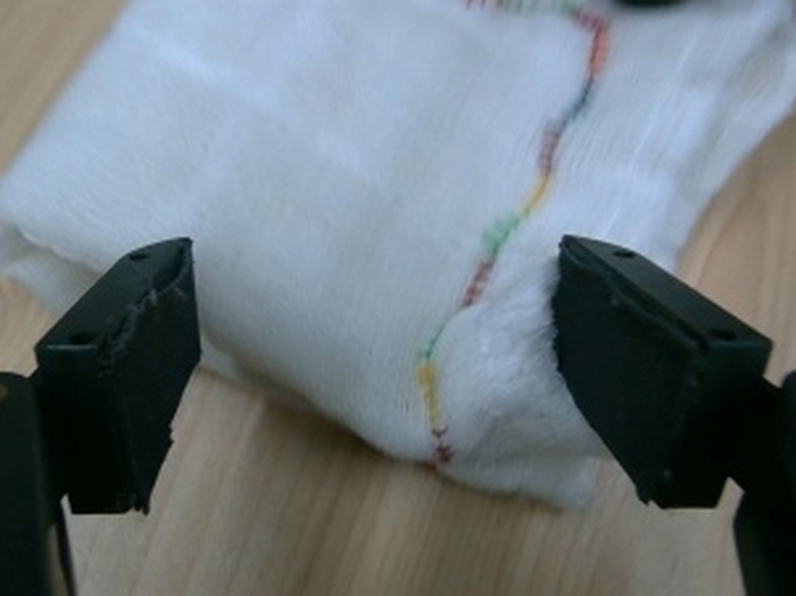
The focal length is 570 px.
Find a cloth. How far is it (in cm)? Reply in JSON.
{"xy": [372, 127], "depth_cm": 11.8}
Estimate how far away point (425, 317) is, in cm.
10.9
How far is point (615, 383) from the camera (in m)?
0.080
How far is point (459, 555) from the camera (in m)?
0.108
